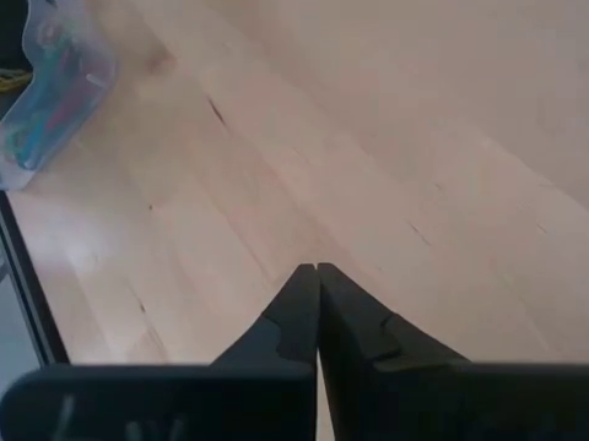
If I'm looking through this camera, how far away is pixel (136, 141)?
Approximately 0.320 m

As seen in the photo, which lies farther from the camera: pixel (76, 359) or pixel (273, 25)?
Pixel (76, 359)

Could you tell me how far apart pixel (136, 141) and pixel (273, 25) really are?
Approximately 0.141 m

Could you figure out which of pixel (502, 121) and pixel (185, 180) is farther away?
Pixel (185, 180)

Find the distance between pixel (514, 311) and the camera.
Approximately 0.184 m

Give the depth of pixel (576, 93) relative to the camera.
Approximately 0.187 m

